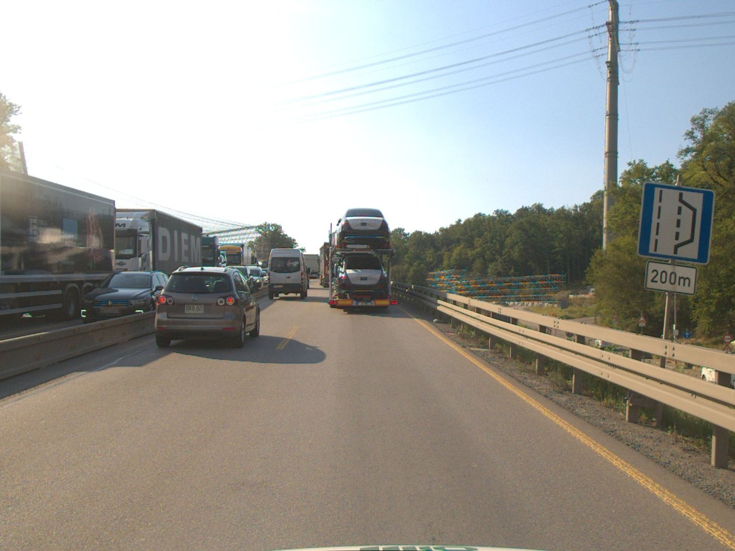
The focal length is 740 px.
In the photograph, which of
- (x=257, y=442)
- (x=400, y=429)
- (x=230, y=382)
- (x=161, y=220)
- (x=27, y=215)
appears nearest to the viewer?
(x=257, y=442)

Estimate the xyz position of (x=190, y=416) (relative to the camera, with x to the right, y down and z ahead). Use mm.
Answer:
(-1870, 1424, 7889)

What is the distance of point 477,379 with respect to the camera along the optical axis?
35.9 ft

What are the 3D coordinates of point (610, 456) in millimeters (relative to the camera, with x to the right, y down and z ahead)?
(2076, 1476, 6315)

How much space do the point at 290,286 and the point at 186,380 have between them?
28.8 m

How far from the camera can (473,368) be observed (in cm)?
1228

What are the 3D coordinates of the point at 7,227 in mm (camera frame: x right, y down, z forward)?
(-8786, -1107, 18220)

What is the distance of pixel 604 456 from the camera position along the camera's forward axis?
250 inches

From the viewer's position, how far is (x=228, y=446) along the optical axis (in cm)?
667

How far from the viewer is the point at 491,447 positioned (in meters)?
6.66

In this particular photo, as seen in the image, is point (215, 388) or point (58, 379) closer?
point (215, 388)

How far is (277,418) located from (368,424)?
3.36ft

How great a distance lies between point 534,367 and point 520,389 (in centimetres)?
261

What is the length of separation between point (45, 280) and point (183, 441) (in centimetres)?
1541

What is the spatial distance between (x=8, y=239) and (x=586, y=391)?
14378 millimetres

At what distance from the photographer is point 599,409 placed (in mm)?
8906

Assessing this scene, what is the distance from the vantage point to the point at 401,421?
25.5ft

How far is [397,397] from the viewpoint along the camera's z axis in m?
9.32

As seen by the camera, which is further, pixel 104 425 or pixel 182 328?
pixel 182 328

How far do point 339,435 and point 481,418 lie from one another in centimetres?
178

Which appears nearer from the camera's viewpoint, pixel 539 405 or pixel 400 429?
pixel 400 429

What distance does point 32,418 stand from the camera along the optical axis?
25.5ft

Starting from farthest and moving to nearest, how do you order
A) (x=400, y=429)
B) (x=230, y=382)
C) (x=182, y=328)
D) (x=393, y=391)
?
(x=182, y=328), (x=230, y=382), (x=393, y=391), (x=400, y=429)
